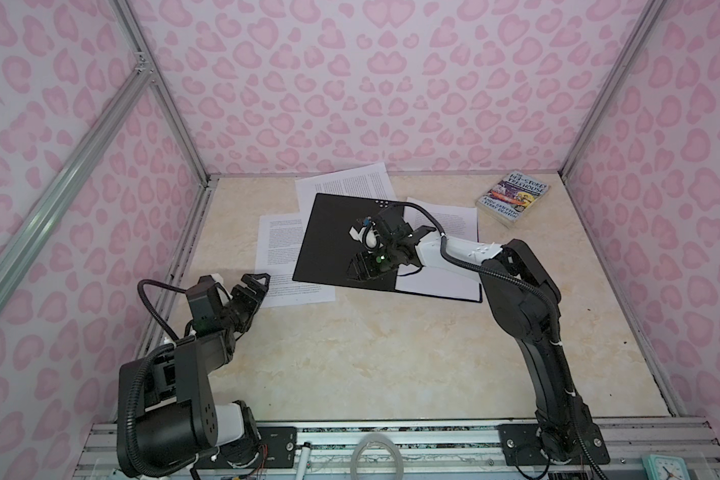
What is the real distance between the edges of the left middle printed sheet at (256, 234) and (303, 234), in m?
0.133
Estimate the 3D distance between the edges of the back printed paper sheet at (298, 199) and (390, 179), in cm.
29.9
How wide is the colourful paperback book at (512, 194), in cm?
13.6
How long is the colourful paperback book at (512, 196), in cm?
19.6
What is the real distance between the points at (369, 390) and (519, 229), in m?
0.608
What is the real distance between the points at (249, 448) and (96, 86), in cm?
79.0
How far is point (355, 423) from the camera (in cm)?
77.7
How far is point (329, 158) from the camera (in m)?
1.225
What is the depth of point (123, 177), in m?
0.887
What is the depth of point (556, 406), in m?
0.631
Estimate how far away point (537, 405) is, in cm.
66.8
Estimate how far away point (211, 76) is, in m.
0.999
